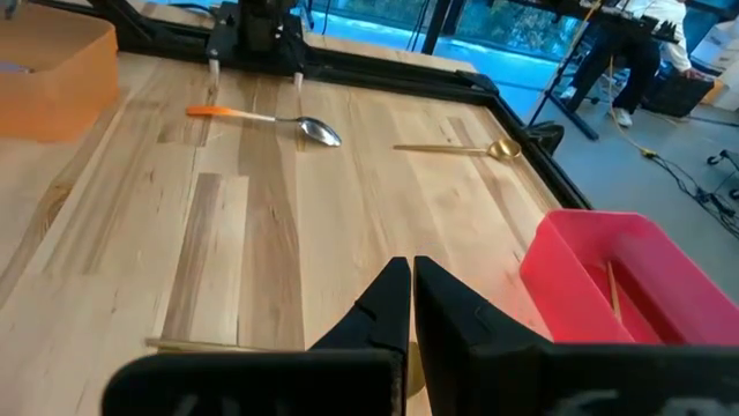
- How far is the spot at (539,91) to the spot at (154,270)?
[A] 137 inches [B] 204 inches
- A
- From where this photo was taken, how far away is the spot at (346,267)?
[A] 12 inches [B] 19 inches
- A
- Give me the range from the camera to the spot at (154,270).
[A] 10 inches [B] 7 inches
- A
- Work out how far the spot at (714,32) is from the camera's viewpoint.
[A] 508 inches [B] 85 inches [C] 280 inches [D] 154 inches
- D
